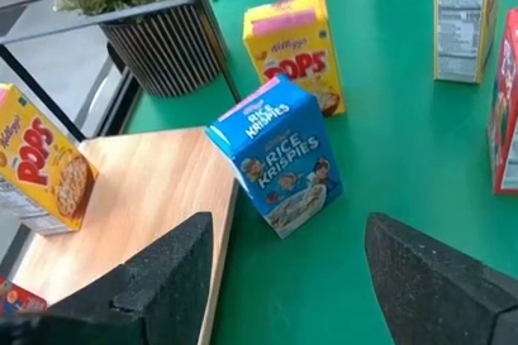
Please estimate how far the yellow box at pixel [5, 152] lies from the blue cereal box at pixel [267, 134].
~20.2 centimetres
is the blue cereal box at pixel [267, 134] thinner than 20 centimetres across
Reply YES or NO.
YES
Give the depth of the yellow box at pixel [5, 152] relative to the camera.
~31.1 centimetres
